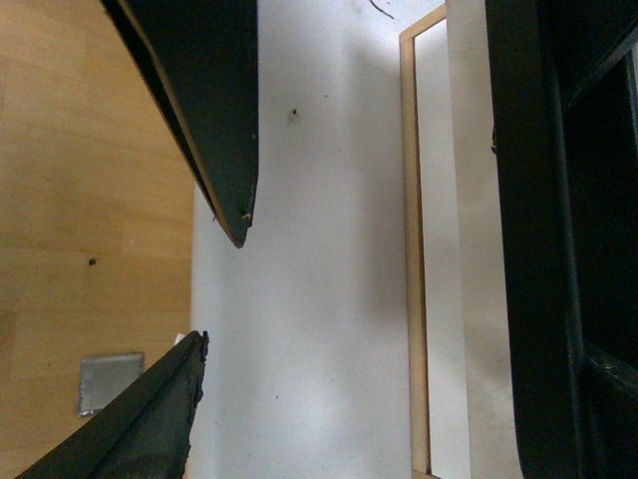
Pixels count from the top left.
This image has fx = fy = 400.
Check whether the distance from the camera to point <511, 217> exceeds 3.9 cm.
yes
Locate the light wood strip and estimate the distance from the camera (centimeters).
<411, 247>, 30.6 cm
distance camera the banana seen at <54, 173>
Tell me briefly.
This photo doesn't show any banana.
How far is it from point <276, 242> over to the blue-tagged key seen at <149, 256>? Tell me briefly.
I can't see the blue-tagged key here.
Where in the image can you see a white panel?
<320, 329>
